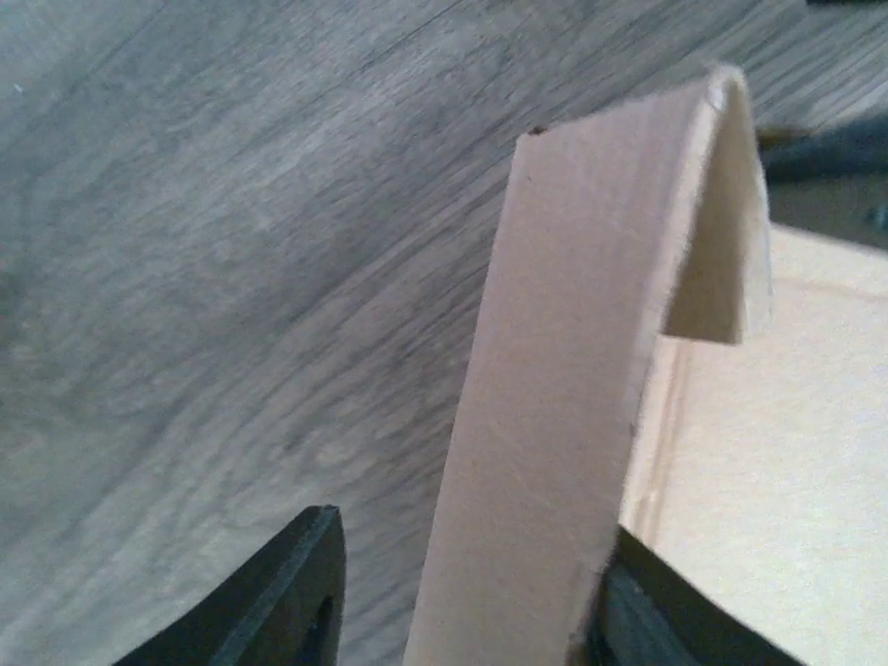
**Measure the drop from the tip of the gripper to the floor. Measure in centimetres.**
The drop is 10.4 centimeters.

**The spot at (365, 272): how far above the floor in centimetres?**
Its height is 0.0 centimeters.

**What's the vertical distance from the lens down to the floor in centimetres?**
It's 19.9 centimeters up.

